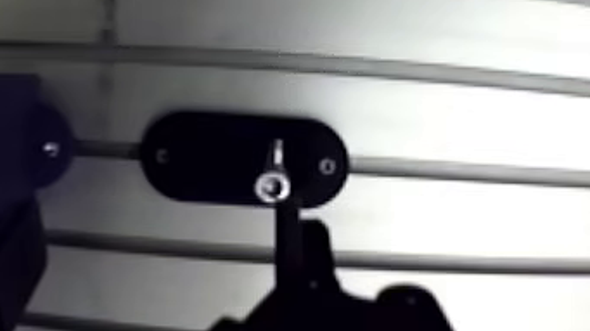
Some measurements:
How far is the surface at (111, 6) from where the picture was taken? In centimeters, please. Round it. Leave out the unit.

33

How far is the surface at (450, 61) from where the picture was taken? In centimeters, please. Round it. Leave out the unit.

33

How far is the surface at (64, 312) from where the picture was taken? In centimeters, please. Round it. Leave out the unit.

35

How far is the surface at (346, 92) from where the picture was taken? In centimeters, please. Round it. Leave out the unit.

34

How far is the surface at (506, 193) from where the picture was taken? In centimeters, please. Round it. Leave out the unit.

34

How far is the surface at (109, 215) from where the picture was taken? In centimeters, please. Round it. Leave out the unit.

34

